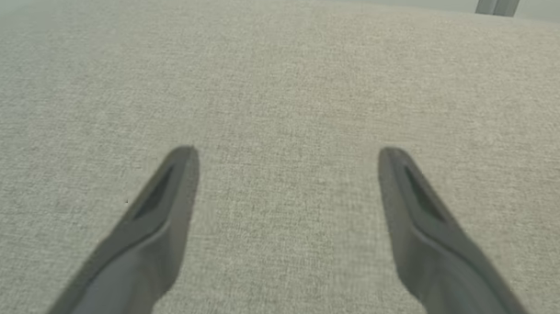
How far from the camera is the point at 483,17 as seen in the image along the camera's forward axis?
44.0cm

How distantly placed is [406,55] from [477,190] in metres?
0.148

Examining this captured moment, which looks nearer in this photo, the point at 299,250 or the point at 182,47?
the point at 299,250

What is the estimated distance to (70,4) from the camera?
438 millimetres

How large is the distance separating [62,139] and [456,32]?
13.08 inches

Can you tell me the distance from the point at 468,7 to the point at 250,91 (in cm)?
61.0

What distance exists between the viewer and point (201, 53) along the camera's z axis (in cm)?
34.2

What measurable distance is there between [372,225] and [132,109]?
0.544ft

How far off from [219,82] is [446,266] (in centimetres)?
25.4

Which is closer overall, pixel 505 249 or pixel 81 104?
pixel 505 249

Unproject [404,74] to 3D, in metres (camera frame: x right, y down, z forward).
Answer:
(0.091, -0.061, 0.325)

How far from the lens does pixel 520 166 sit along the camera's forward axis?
0.833 feet

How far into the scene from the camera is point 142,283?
76 mm

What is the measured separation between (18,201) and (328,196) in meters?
0.159

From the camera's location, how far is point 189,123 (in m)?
0.274

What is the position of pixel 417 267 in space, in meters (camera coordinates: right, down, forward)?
(0.025, 0.020, 0.083)

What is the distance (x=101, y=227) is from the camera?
21.7 centimetres

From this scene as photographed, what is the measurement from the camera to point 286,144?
0.262 meters

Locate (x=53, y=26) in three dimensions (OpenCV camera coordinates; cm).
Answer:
(-20.1, -11.8, 38.9)

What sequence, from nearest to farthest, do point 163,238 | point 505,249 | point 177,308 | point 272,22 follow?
point 163,238, point 177,308, point 505,249, point 272,22

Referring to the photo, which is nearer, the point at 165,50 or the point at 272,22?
the point at 165,50

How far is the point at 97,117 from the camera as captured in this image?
278mm

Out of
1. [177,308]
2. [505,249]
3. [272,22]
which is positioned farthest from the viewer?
[272,22]
